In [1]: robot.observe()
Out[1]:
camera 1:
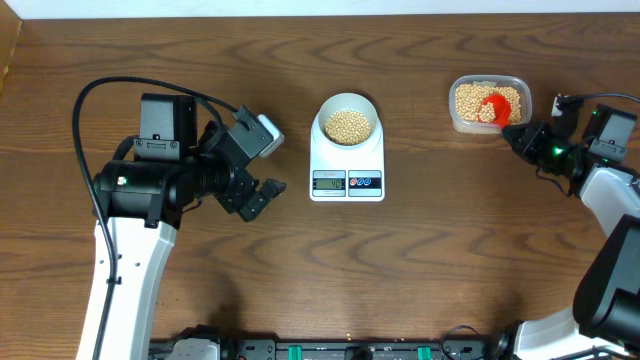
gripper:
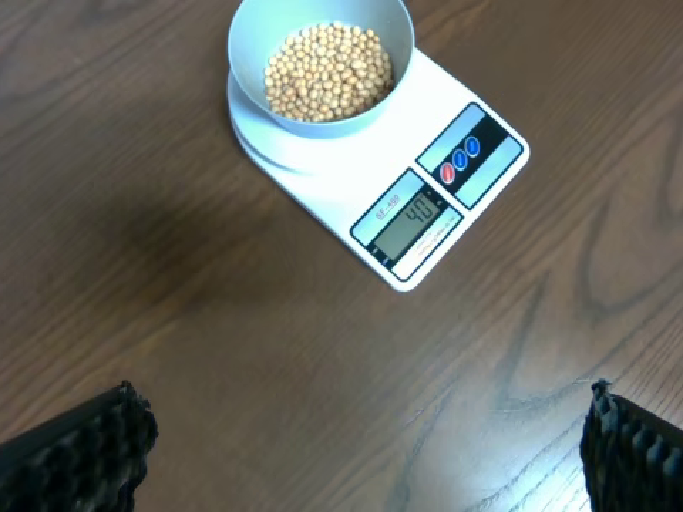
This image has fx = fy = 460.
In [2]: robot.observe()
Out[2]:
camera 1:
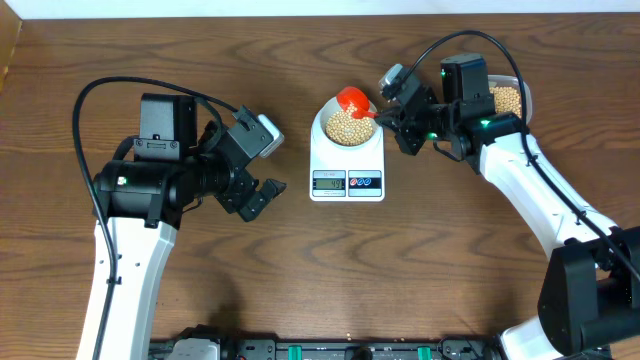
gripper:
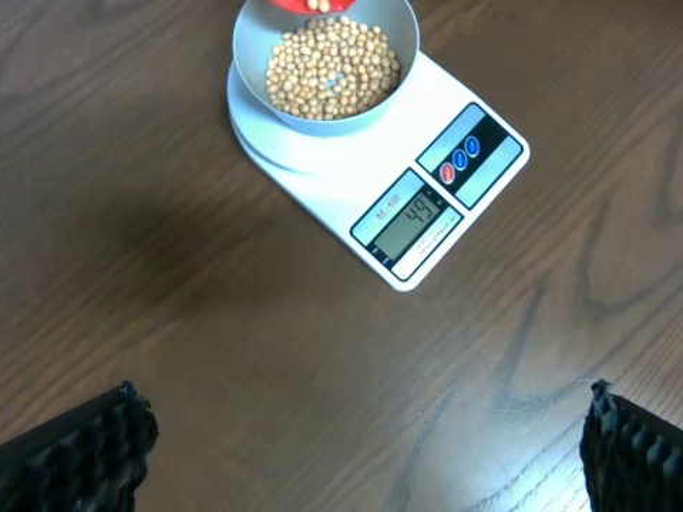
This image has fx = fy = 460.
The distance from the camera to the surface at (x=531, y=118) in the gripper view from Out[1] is 36.8 cm.
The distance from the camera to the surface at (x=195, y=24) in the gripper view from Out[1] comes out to 40.5 cm.
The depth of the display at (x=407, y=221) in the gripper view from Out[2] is 33.6 cm.
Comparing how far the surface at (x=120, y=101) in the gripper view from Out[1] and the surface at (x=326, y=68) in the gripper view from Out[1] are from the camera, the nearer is the surface at (x=326, y=68) in the gripper view from Out[1].
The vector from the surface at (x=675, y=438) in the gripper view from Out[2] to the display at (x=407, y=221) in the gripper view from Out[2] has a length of 27.2 cm.
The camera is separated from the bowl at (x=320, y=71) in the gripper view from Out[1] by 32.9 cm.
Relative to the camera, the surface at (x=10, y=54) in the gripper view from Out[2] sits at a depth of 40.8 cm.
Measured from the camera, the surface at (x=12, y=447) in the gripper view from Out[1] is 7.0 cm away.
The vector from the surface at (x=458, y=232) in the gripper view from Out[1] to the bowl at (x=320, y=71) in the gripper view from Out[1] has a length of 15.2 cm.
